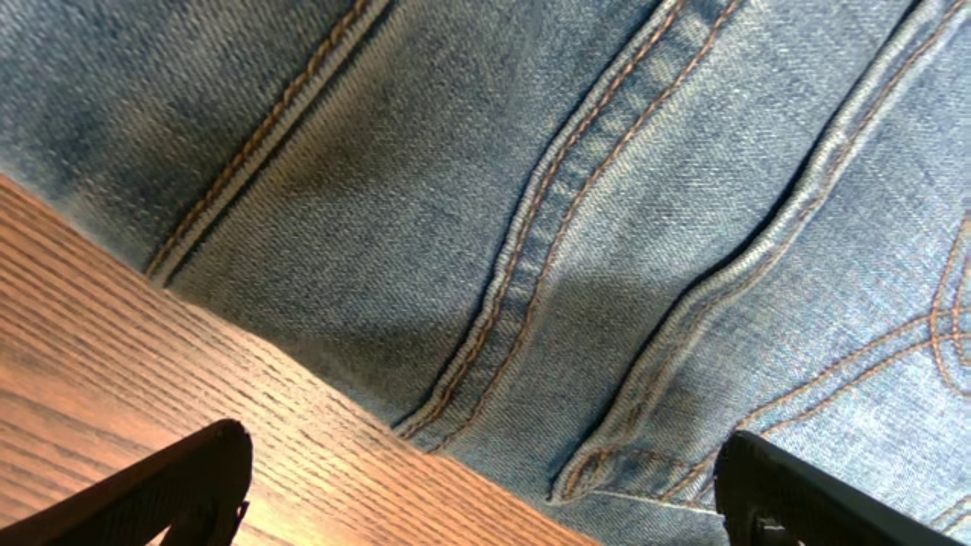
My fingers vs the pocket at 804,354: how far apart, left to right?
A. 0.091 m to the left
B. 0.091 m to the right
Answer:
B
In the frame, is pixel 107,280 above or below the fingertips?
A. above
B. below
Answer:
A
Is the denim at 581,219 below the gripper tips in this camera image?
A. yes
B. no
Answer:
B
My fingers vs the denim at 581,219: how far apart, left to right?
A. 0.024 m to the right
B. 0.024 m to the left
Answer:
A
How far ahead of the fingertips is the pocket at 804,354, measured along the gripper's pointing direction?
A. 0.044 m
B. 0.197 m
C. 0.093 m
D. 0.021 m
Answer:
A
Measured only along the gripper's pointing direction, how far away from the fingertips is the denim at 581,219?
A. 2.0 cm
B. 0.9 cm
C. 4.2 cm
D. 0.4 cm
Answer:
C
